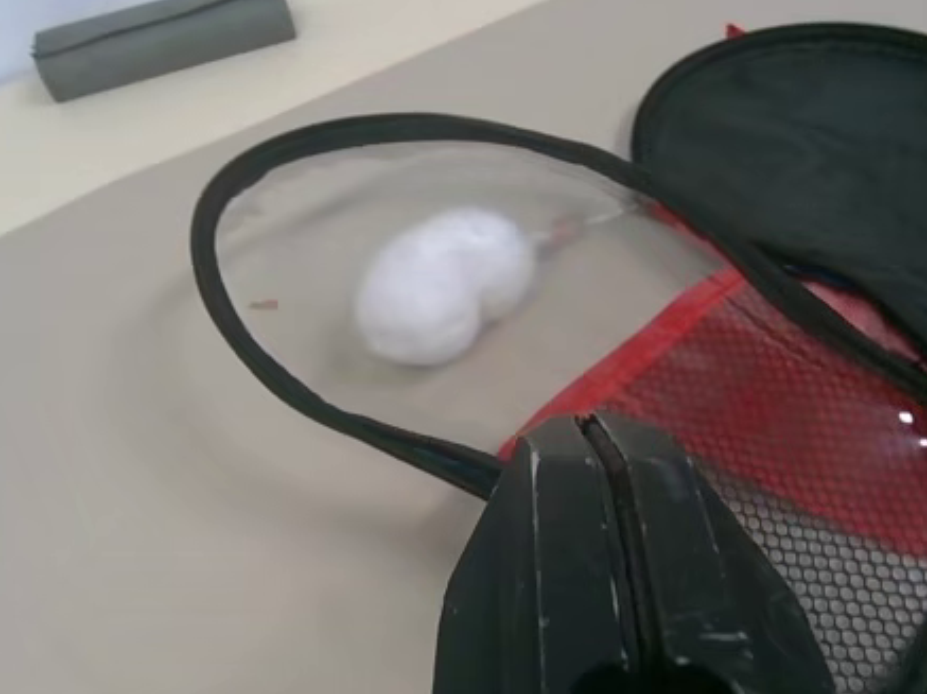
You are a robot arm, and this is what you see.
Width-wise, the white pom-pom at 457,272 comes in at 3.7 cm.
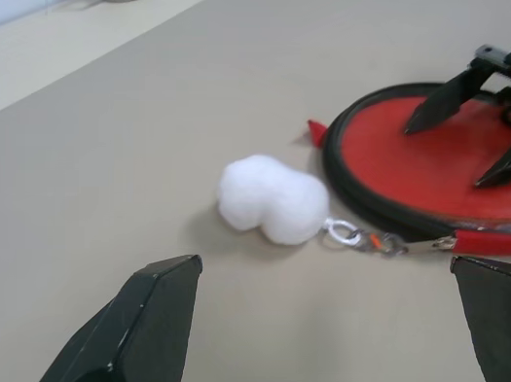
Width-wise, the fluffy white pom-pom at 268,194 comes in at 4.0 cm.
